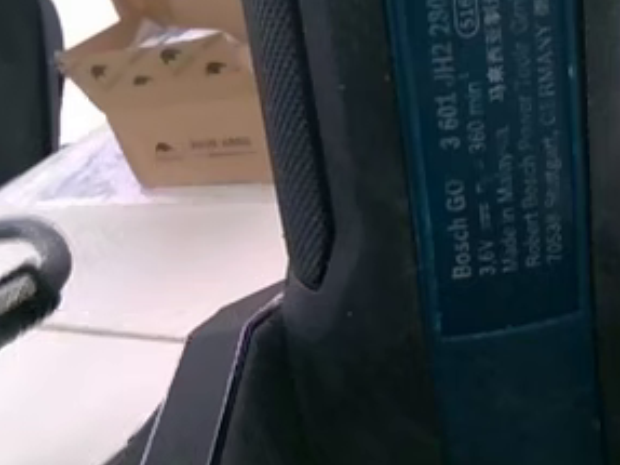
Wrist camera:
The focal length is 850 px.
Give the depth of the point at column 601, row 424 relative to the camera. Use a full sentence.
From where the picture was taken, the point at column 601, row 424 is about 2.9 inches away.
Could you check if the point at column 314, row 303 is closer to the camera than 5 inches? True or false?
True.
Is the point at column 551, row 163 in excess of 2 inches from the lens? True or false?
True.
